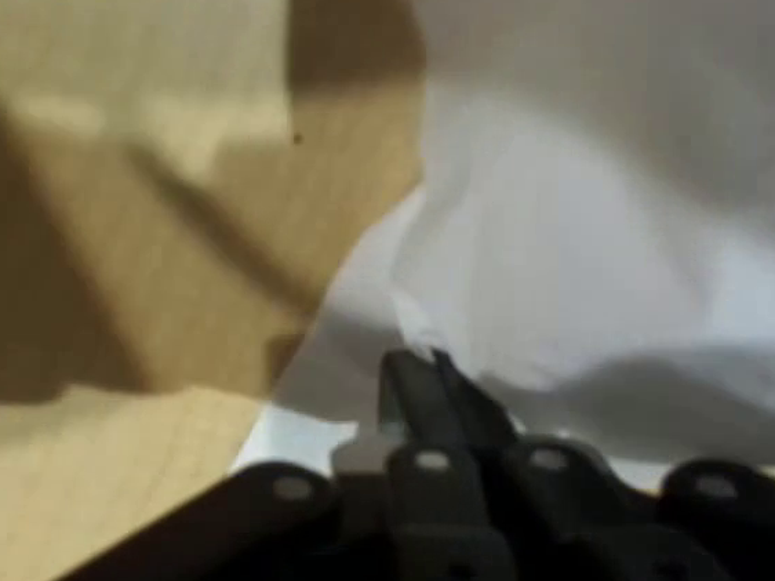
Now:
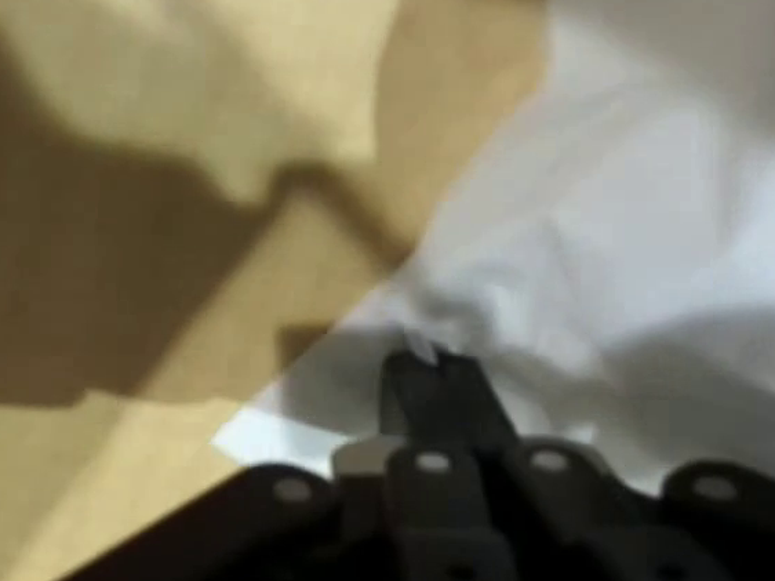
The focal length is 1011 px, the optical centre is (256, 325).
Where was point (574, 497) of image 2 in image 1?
on the gripper
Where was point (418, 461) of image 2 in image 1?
on the gripper
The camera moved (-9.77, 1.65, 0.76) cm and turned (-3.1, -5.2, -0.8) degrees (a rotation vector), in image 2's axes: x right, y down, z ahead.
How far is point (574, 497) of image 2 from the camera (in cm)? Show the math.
In image 1: it moves with the camera, so can't triangulate
Depth by eye ≈ 12.0 cm
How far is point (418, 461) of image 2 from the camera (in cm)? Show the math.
In image 1: it moves with the camera, so can't triangulate
Depth by eye ≈ 12.7 cm
